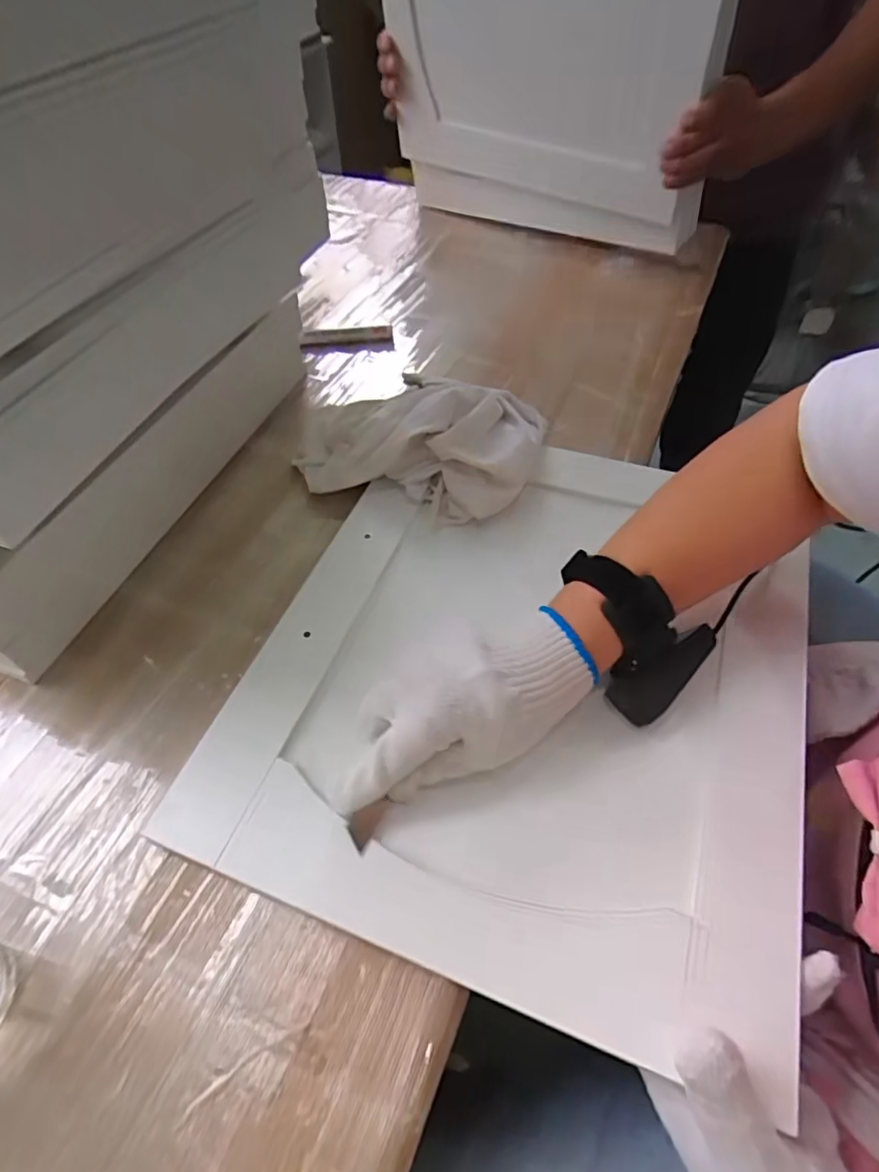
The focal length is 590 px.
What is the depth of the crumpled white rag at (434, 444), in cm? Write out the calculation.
Edge pixels: (309, 421), (535, 470)
Real size ≈ 19.5 cm
Size in pixels = √((535 − 309)² + (470 − 421)²) = 231 px
Distance = focal length × real size ÷ size in pixels = 590 × 19.5 ÷ 231 = 49.8 cm
